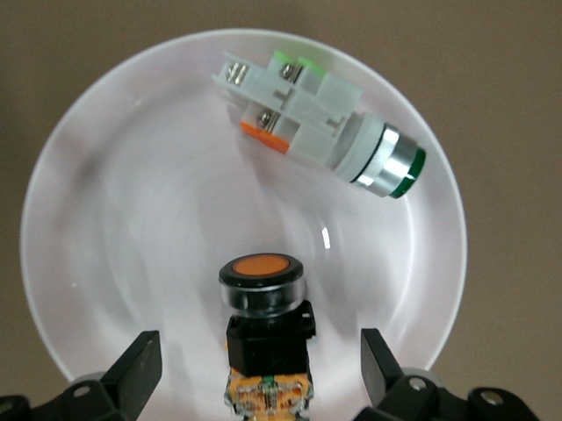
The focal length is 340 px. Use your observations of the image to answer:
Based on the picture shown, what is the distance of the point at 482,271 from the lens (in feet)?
0.530

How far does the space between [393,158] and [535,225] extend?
0.297 feet

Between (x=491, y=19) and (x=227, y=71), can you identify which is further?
(x=491, y=19)

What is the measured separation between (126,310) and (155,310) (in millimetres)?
14

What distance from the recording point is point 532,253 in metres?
0.161

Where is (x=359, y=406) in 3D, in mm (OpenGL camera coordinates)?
(36, -90, -156)

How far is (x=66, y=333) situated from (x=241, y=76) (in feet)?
0.441

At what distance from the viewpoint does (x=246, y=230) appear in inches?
6.11

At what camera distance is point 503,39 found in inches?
5.89

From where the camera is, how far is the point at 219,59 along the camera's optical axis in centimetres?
13.5

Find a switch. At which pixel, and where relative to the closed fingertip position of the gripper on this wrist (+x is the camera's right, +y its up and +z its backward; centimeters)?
(262,303), offset (0.3, 2.5, 3.6)

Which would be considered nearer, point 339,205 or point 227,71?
point 227,71

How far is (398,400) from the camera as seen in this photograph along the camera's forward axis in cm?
9.6

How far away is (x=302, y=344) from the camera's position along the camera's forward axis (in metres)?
0.132

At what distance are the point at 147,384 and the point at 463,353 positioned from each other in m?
0.147

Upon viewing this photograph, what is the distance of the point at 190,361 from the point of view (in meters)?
0.161

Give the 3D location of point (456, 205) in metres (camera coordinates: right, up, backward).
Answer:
(0.071, 0.003, -0.139)

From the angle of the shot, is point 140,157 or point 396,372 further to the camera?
point 140,157
